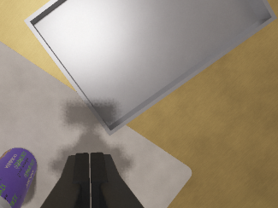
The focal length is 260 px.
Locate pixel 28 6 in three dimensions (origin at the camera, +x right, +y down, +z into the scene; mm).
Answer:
(-144, -128, 319)

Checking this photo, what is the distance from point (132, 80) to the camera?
36.1 centimetres

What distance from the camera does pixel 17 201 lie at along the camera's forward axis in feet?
0.80

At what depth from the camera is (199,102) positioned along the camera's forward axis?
392mm

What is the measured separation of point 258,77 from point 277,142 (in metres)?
0.10

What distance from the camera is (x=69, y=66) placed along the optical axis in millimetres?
339

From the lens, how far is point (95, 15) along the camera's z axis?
0.34 m

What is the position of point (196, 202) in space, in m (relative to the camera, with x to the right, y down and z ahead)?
(0.083, 0.150, 0.418)

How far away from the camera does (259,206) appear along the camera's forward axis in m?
0.44

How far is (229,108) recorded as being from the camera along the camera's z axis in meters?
0.40

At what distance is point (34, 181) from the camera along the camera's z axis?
1.172 feet

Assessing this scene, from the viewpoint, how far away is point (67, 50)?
335 mm

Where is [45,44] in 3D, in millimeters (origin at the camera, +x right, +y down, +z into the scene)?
(-115, -74, 305)
